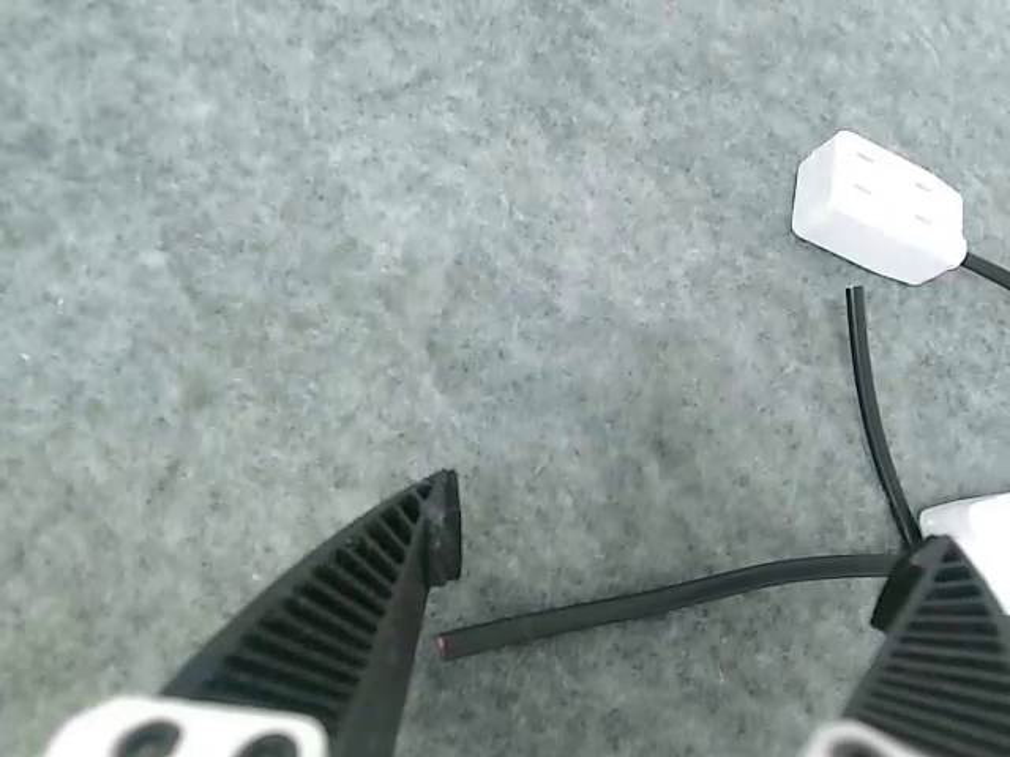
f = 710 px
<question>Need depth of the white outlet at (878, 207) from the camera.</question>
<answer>206 mm</answer>
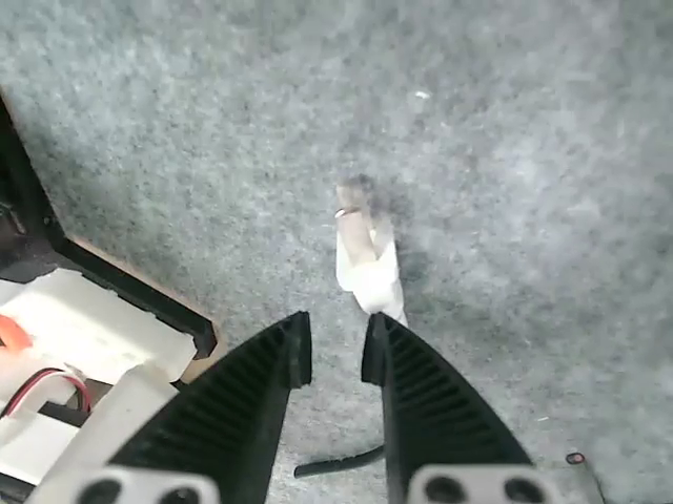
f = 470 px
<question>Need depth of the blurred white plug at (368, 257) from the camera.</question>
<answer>128 mm</answer>
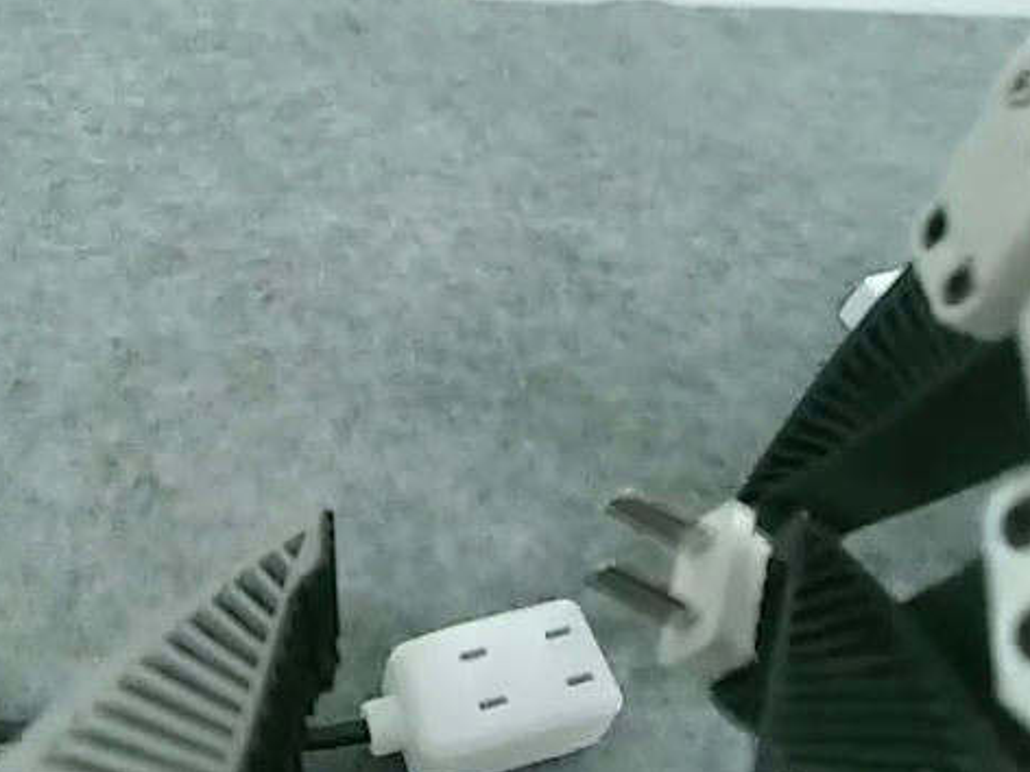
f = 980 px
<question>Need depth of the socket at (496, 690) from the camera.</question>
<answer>217 mm</answer>
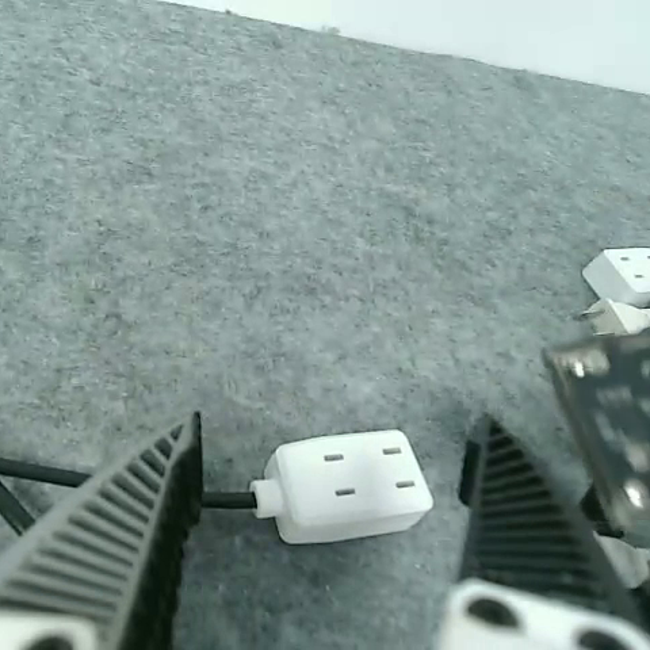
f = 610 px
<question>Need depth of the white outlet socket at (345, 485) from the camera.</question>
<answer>191 mm</answer>
